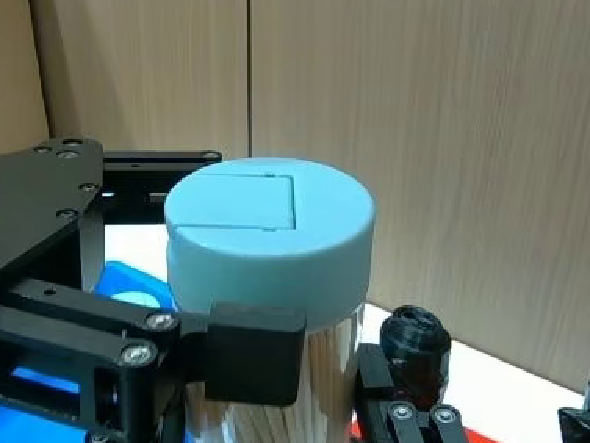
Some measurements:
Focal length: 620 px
To grasp the grey-blue lid, the gripper must open about 4.2 centimetres.
